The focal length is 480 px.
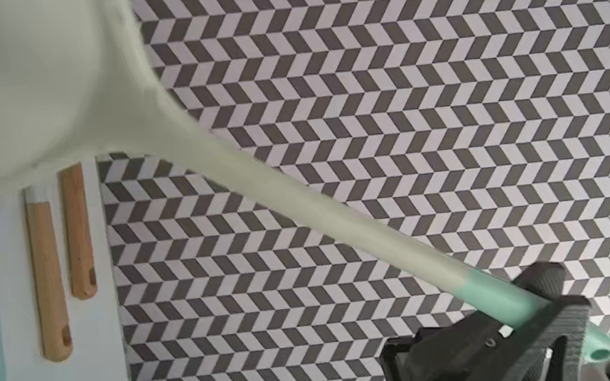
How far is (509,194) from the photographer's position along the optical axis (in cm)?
61.1

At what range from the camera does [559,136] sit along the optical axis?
603 millimetres

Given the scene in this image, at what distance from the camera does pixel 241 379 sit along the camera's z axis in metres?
0.640

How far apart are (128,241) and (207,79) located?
220mm

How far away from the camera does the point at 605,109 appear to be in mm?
600

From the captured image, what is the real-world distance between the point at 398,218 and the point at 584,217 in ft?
0.800

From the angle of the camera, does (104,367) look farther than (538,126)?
No

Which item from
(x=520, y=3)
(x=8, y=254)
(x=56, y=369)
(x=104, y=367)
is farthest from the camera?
(x=520, y=3)

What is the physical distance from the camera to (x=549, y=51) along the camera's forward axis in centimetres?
59.2

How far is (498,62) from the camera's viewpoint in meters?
0.594

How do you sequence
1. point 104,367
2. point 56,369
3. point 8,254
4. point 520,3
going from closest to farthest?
point 8,254
point 56,369
point 104,367
point 520,3

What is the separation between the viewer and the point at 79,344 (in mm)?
472

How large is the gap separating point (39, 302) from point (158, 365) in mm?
260

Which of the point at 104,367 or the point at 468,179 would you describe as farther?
the point at 468,179

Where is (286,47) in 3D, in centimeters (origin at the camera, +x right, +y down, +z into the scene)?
(-2.0, -16.3, 59.3)

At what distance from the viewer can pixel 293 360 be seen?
638 mm

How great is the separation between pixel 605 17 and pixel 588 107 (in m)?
0.105

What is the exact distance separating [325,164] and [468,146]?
0.599 feet

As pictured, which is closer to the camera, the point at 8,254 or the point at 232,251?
the point at 8,254

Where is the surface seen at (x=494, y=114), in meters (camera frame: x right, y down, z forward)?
(0.242, -0.089, 0.600)

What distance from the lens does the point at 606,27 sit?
0.590m

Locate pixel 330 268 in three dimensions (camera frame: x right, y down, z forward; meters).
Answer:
(0.037, 0.098, 0.624)

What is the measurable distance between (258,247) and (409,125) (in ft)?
0.795
